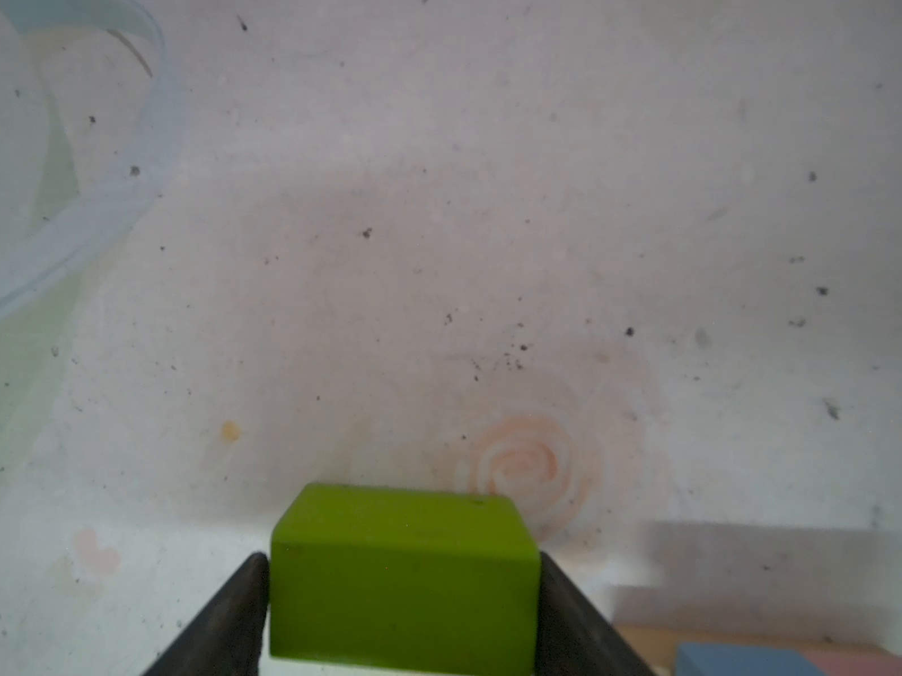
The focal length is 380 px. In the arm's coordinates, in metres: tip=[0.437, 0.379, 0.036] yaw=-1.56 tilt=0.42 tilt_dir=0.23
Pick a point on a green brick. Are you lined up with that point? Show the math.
Green brick: pixel (404, 573)
Spot straight below the gripper: (391, 575)
Gap right in the image ≈ 0.004 m
Gap up in the image ≈ 0.007 m
Image right, in the arm's axes = (cos(yaw), sin(yaw)) = (cos(-1.56), sin(-1.56)) = (0.011, -1.000)
Image up, in the arm's axes = (-sin(yaw), cos(yaw)) = (1.000, 0.011)
Move = gap right · image right + gap up · image up = 0.004 · (0.011, -1.000) + 0.007 · (1.000, 0.011) = (0.007, -0.004) m
New position = tip + move = (0.437, 0.379) + (0.007, -0.004) = (0.444, 0.375) m
Distance to move = √(0.007² + (-0.004)²) = 0.008 m
Lined up (within 0.02 m)? 0.008 < 0.02, so yes
